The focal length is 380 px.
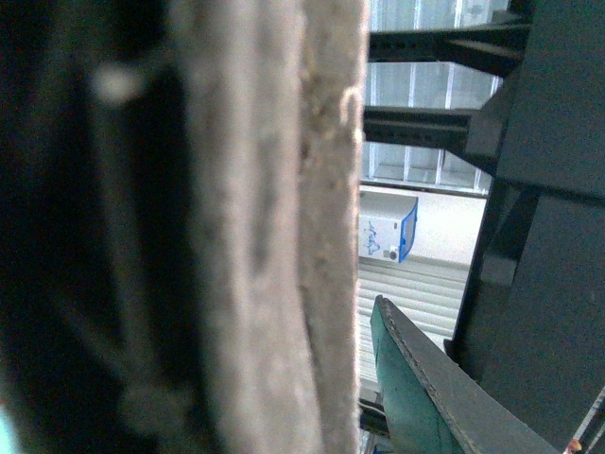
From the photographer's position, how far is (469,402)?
64mm

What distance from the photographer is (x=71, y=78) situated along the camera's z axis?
0.225 feet

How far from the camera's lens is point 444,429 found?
0.200 feet

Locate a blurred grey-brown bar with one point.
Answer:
(265, 237)
